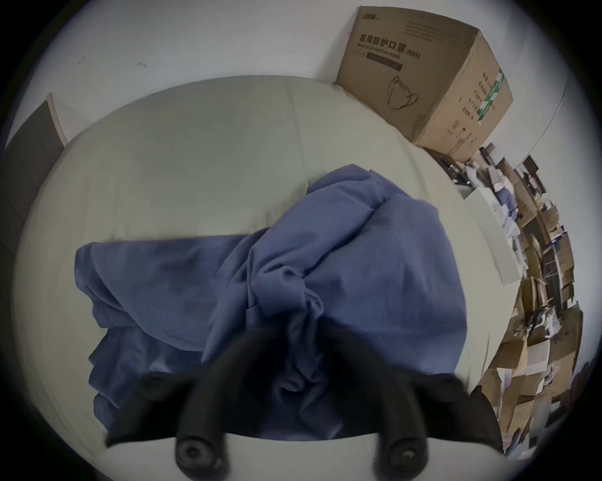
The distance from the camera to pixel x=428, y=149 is 0.458 m.
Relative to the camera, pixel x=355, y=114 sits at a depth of 0.421 m.
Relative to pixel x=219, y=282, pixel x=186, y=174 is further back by 0.053 m.
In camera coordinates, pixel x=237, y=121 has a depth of 0.279 m.
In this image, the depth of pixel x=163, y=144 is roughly 0.221 m.
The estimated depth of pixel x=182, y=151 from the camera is 0.217 m.
